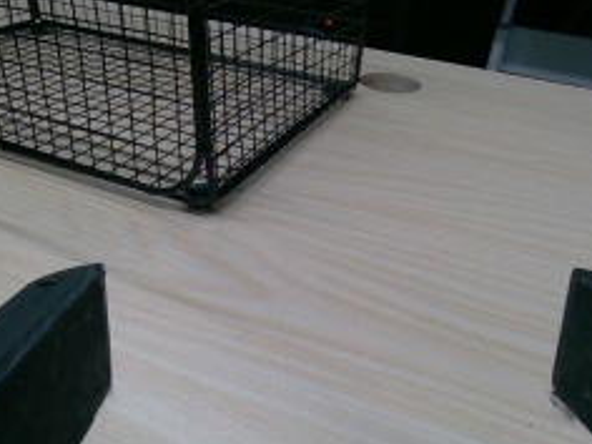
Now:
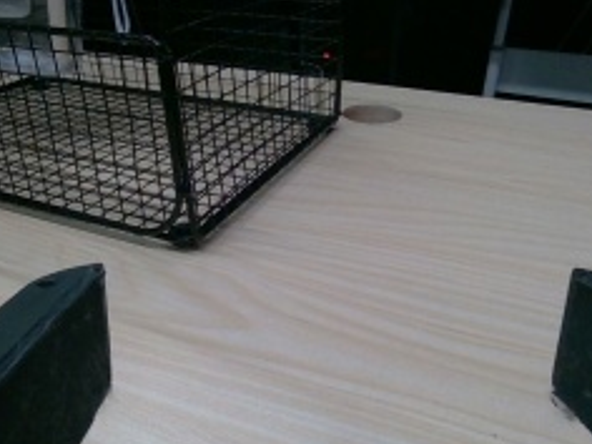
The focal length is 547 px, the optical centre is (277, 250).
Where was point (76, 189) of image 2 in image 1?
[84, 141]
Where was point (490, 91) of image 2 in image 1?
[493, 70]
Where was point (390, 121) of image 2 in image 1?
[408, 91]
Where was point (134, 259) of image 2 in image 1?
[146, 220]
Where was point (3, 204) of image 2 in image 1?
[4, 153]
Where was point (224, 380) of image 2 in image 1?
[245, 352]
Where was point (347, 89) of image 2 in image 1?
[367, 55]
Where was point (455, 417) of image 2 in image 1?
[487, 404]
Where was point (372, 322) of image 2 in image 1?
[398, 300]
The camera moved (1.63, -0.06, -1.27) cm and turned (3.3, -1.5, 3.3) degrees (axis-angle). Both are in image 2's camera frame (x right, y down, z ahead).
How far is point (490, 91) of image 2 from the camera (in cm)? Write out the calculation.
In image 1: (493, 70)
Lens distortion: small
With the camera's turn undone = (493, 70) rotated by (-3.3, 1.5, -3.3) degrees = (496, 90)
Disparity in x = 496 - 490 = 6 px, too small to triangulate
Depth by eye ≈ 189.9 cm
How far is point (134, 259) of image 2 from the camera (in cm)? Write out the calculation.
In image 1: (146, 220)
Lens distortion: small
With the camera's turn undone = (146, 220) rotated by (-3.3, 1.5, -3.3) degrees = (161, 259)
Disparity in x = 161 - 134 = 27 px
Pixels from centre = 161 - 277 = -116 px
Depth = (focal length × move right - pixels from centre × move ahead) / disparity = (547 × 1.63 - (-116) × (-1.27)) / 27 = (891.61 - 147.32) / 27 = 744.29 / 27 = 27.6 cm
